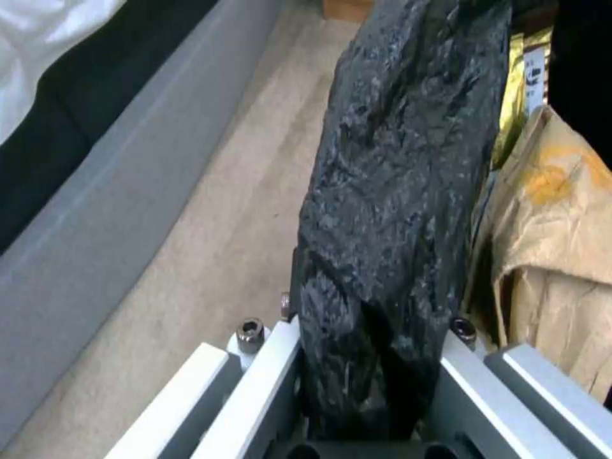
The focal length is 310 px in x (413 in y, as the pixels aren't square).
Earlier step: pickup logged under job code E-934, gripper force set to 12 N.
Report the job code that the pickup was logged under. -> E-934
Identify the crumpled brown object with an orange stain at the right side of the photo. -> It is a crumpled brown paper bag.
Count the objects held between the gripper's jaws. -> There is one object held between the jaws.
Give an estimate of the distance between the tan paper at (x=555, y=255) and pixel (x=294, y=159). -> Approximately 59.6 cm
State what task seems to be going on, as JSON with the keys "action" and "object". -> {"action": "gripping and moving", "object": "black plastic bag"}
Could you estimate how far pixel (x=287, y=100) is from the camera? -> Approximately 77.6 cm
Which is closest to the camera between pixel (x=294, y=159) and the tan paper at (x=555, y=255)? -> The tan paper at (x=555, y=255)
